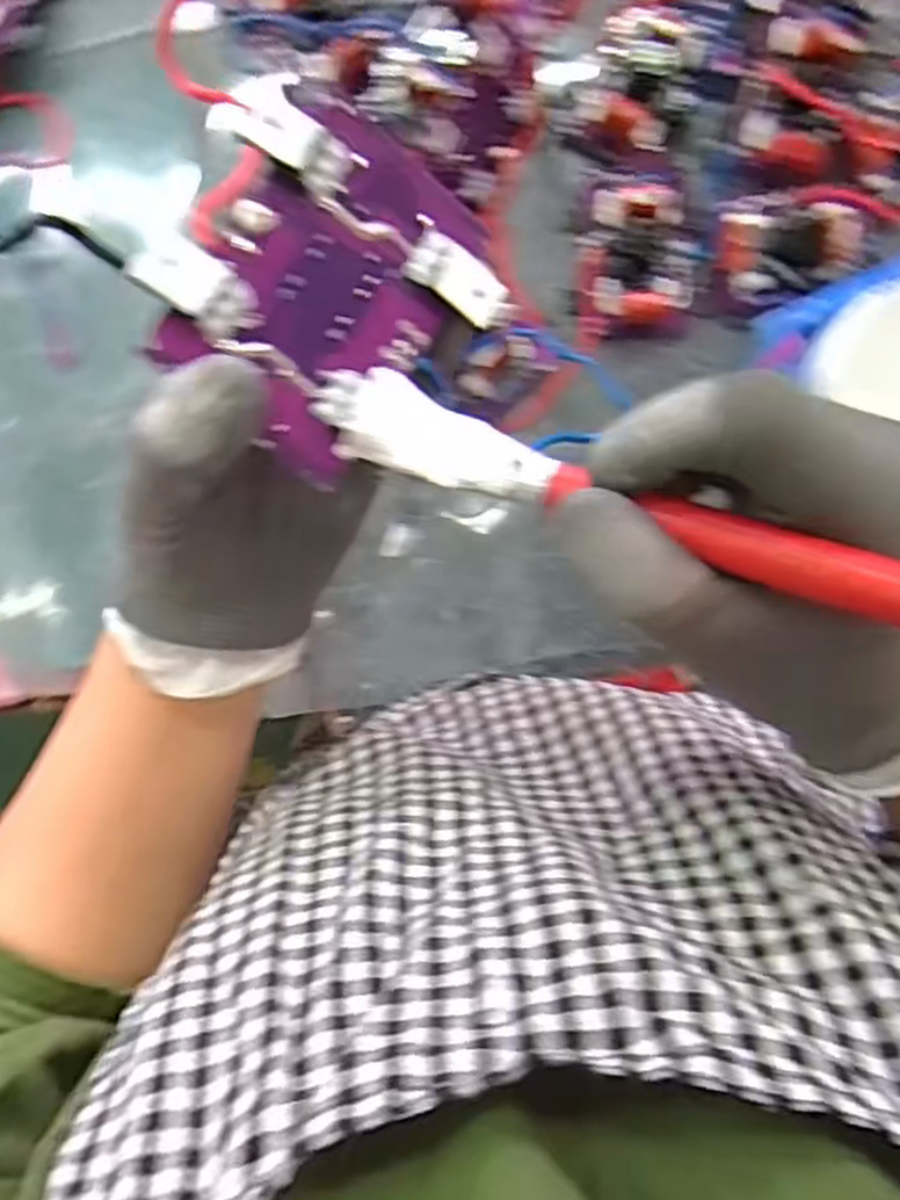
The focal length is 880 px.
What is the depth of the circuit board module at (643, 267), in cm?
52.4
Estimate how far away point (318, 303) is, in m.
0.246
